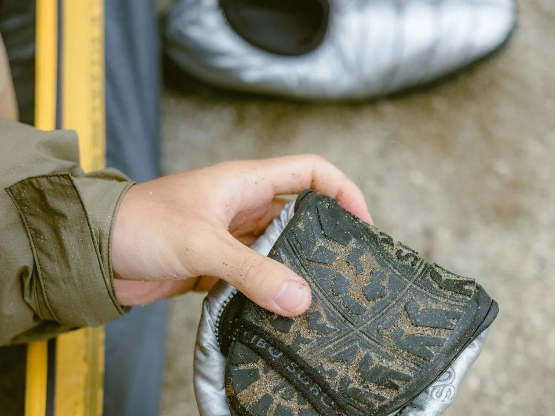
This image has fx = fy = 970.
1. Could you estimate how far the silver slipper located at <336, 26> is from the camera?
A. 29.4in B. 58.4in
A. 29.4in
2. Could you estimate how far pixel <93, 187> is from the camera?
A. 4.2in B. 2.0in C. 18.4in D. 8.7in
C. 18.4in
3. Could you estimate how far pixel <357, 95> is from the camera?
A. 30.1in B. 44.3in
A. 30.1in
4. Could you estimate how far pixel <241, 347> is from the camera?
A. 10.9in B. 18.1in C. 3.9in D. 6.5in
B. 18.1in
5. Could you estimate how far pixel <427, 320> is from the camera?
A. 30.9in B. 17.7in C. 10.2in D. 53.7in
B. 17.7in
6. Based on this photo, what's the distance between pixel <357, 95> and the silver slipper located at <336, 26>?
A. 3.1in B. 1.5in C. 2.2in D. 1.1in
C. 2.2in
7. Distance, pixel <427, 320> to pixel <93, 187>?
A. 22.3in B. 12.2in C. 6.7in D. 40.5in
C. 6.7in
